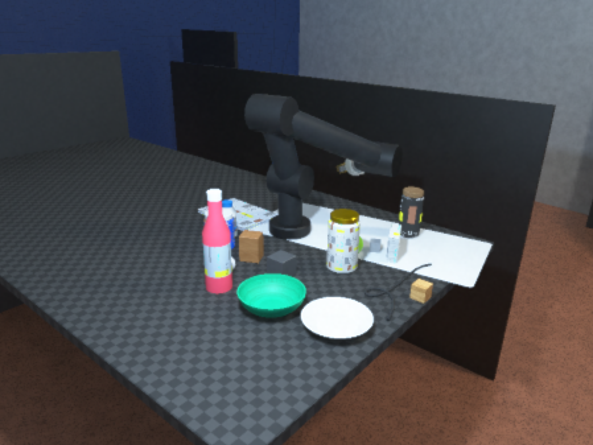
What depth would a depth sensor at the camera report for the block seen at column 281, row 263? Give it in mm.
approximately 1114 mm

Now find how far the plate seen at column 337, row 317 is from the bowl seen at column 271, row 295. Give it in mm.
approximately 162 mm

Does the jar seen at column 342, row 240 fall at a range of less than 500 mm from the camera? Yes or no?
no

